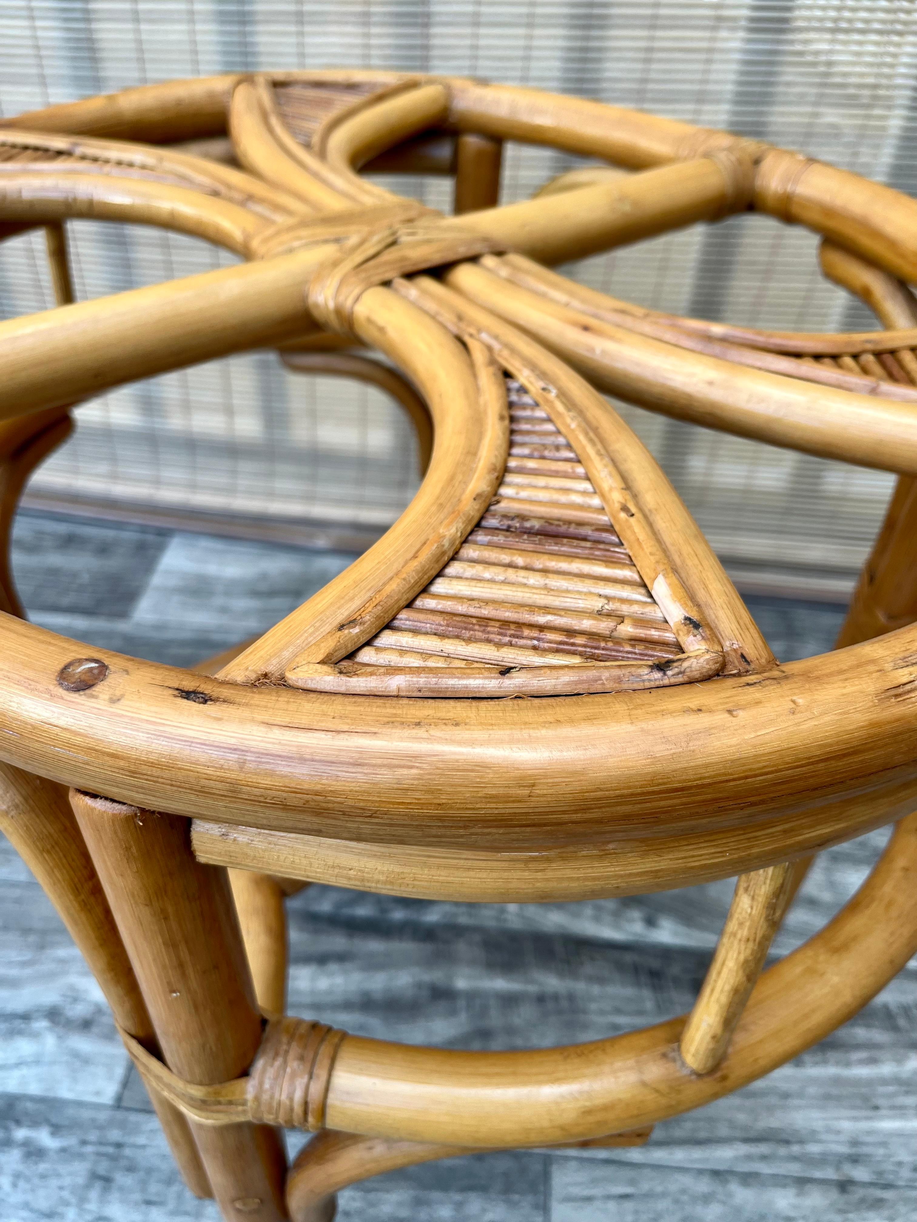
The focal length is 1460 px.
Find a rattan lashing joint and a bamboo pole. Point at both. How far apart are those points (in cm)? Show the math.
Rattan lashing joint: at (265, 1083), depth ≈ 62.6 cm
Bamboo pole: at (737, 961), depth ≈ 58.0 cm
Difference across the image ≈ 20.3 cm
Depth difference = 62.6 − 58.0 = 4.6 cm
Straight-line distance = √(difference across the image² + depth difference²) = √(20.3² + 4.6²) = 20.8 cm
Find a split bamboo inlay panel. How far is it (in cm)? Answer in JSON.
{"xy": [531, 573], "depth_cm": 54.7}
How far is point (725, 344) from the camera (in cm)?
68.5
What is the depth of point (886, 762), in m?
0.481
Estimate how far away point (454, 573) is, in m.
0.545
